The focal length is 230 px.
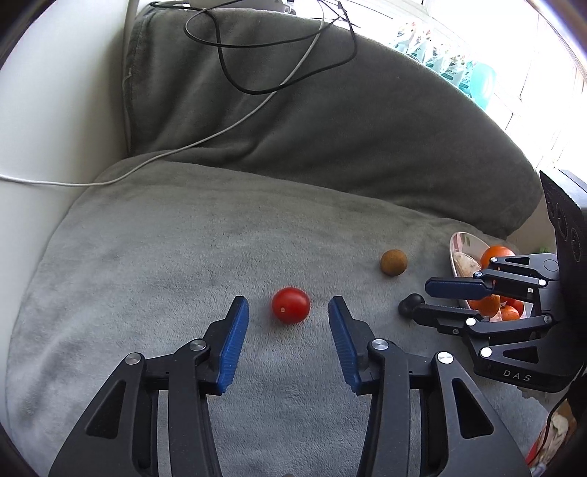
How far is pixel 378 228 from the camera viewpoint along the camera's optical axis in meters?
0.236

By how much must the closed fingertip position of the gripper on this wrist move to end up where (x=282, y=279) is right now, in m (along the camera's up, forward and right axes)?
(0.008, 0.038, -0.005)

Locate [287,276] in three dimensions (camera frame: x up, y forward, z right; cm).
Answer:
(-2.5, 17.1, -0.1)

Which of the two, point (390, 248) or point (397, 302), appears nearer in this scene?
point (397, 302)

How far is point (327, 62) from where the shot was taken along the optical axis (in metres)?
0.180

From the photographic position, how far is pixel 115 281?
0.128m

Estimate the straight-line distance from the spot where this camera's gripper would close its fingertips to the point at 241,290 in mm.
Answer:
41

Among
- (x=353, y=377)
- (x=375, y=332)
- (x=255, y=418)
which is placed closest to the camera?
(x=353, y=377)

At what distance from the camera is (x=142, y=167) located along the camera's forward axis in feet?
0.683

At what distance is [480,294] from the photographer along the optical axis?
12.6 centimetres

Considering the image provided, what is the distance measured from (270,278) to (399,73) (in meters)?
0.262

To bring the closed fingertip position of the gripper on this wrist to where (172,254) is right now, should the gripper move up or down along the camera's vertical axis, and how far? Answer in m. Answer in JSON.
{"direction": "up", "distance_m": 0.026}

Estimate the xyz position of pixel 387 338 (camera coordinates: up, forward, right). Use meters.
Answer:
(-0.074, 0.153, 0.077)

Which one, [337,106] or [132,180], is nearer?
[132,180]

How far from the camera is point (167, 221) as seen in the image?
0.574ft

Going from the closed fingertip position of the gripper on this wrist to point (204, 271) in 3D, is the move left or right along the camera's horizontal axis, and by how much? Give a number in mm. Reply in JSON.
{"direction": "left", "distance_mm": 61}

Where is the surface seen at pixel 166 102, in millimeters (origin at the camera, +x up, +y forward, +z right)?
(168, 200, -146)

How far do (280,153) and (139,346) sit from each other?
252 mm

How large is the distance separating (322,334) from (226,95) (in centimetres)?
25.7

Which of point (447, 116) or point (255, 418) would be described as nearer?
point (255, 418)

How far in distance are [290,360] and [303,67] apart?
0.266m

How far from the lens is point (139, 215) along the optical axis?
170mm

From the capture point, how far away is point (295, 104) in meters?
0.222

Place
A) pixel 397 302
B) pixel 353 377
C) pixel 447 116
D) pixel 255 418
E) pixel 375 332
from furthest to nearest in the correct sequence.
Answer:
pixel 447 116 > pixel 397 302 > pixel 375 332 > pixel 255 418 > pixel 353 377

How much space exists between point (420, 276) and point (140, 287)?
25.1cm

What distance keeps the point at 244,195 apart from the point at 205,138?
103 mm

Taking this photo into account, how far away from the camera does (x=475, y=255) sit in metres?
0.235
